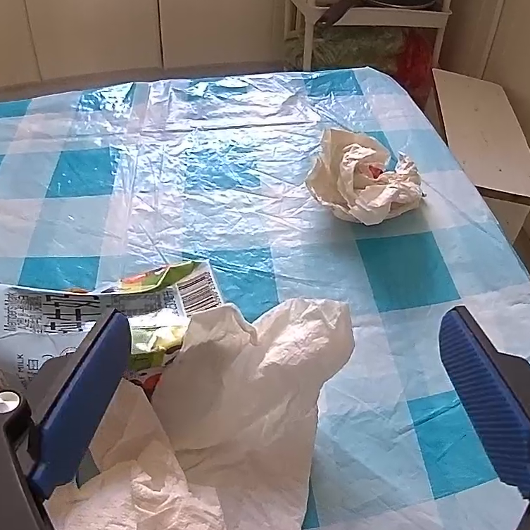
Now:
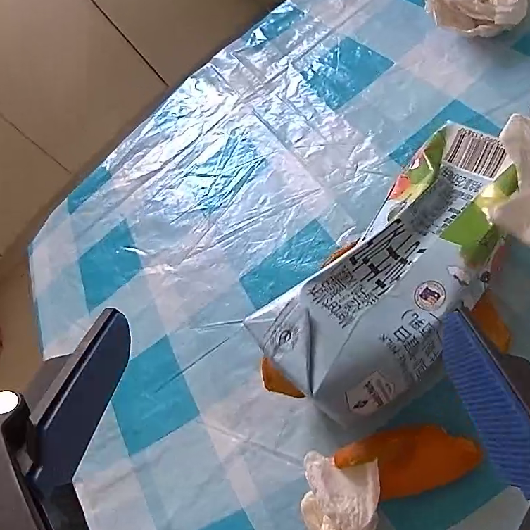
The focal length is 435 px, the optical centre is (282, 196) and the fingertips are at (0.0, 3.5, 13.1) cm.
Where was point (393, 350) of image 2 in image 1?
[18, 368]
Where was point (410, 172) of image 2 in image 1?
[152, 273]
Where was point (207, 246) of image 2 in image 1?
[28, 219]
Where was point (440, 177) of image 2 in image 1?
[158, 293]
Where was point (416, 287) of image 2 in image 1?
[68, 347]
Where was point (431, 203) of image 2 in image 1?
[133, 305]
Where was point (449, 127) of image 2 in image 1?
[203, 264]
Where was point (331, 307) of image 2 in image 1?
[10, 313]
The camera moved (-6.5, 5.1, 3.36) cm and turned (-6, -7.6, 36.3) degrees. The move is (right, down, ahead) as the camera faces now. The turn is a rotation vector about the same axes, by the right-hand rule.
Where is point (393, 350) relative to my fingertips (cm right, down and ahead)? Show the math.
Match in image 1: (18, 368)
Lens distortion: too large to triangulate
Depth by eye ≈ 12.9 cm
Right of the camera ≈ 3.5 cm
Down from the camera ≈ 4.9 cm
Offset = (right, down, depth) - fingertips = (3.5, 4.9, 12.9) - (0.0, 3.5, 13.1) = (3.5, 1.4, -0.2) cm
Between the fingers? maybe
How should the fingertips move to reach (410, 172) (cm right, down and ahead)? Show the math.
Match in image 1: (152, 273)
Lens distortion: small
With the camera's turn undone = (152, 273) rotated by (6, 7.6, -36.3) degrees = (265, 270)
Parallax in x = 265 - 410 = -145 px
Pixels from centre = 265 - 282 = -17 px
Depth = (focal length · move right - pixels from centre · move ahead) / parallax = (435 · (-6.5) - (-17) · 3.36) / (-145) = (-2827.5 - (-57.12)) / (-145) = -2770.38 / (-145) = 19.1 cm
Right of the camera ≈ 5.8 cm
Down from the camera ≈ -1.1 cm
Offset = (right, down, depth) - fingertips = (5.8, -1.1, 19.1) - (0.0, 3.5, 13.1) = (5.8, -4.6, 6.0) cm
Between the fingers? no
